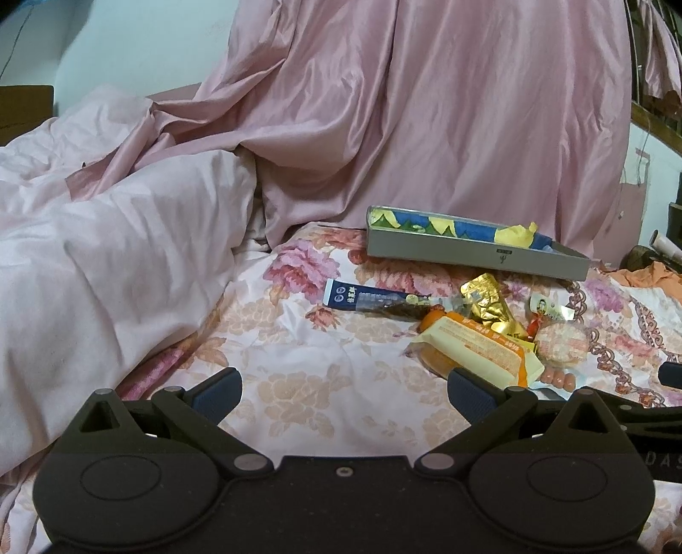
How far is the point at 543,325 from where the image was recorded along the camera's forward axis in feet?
1.184

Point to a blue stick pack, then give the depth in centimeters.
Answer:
[367,298], 40.9 centimeters

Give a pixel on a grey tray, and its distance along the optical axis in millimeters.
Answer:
[469,252], 378 millimeters

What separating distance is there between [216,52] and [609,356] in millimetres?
1062

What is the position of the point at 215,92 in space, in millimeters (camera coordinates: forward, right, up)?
(439, -225, 351)

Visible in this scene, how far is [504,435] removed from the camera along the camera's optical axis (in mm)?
68

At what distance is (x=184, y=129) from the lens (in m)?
0.449

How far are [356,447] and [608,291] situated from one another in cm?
48.7

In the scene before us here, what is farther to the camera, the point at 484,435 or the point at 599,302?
the point at 599,302

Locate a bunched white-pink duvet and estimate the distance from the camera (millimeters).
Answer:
(107,256), 188 millimeters

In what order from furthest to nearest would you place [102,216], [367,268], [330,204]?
1. [330,204]
2. [367,268]
3. [102,216]

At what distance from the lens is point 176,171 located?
28.9 centimetres

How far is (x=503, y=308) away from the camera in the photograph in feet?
1.236

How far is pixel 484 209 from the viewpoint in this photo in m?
0.695

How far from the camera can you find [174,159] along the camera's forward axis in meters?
0.308

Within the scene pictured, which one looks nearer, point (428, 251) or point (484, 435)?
point (484, 435)

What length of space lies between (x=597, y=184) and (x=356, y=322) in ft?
2.528

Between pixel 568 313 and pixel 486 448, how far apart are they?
447 millimetres

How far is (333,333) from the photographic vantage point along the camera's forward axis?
0.362m

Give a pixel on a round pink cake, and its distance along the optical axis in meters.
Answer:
[559, 343], 0.317 meters

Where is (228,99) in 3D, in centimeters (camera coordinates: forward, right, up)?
(45.3, -20.2, 34.0)

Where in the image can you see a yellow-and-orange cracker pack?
(478, 350)

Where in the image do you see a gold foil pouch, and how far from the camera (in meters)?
(486,298), 0.381 meters
